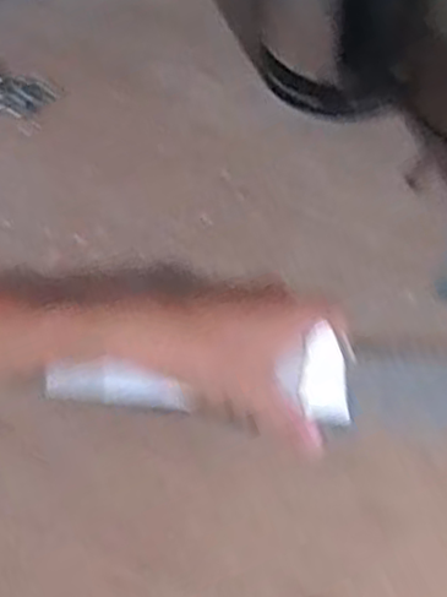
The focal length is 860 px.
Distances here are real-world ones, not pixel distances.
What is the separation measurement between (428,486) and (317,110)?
354 mm

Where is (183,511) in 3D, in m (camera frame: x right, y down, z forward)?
(-0.026, 0.134, 0.544)

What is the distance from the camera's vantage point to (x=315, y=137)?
29.92 inches

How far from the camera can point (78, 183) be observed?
0.735 m

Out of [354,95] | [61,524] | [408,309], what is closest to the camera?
[61,524]

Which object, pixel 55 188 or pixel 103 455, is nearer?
pixel 103 455

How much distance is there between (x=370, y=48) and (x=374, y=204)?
0.437 feet

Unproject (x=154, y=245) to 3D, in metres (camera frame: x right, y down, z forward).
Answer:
(-0.057, -0.044, 0.712)

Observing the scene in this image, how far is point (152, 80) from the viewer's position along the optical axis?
80.5cm

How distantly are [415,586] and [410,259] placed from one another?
270 mm

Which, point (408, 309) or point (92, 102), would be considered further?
point (92, 102)

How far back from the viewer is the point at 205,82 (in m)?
0.799

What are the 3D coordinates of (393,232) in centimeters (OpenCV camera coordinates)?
(14.2, -5.5, 71.7)

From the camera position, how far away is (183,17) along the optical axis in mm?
836

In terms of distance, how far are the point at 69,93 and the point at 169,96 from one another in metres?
0.093

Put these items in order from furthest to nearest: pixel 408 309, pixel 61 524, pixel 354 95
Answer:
pixel 354 95
pixel 408 309
pixel 61 524

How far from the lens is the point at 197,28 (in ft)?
2.713

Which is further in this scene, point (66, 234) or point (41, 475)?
point (66, 234)

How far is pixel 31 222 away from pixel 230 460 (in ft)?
0.926

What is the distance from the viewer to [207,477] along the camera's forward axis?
551 mm

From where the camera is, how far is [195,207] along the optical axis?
73.2 cm

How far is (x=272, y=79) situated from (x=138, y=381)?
1.179 feet

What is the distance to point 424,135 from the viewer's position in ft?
2.463
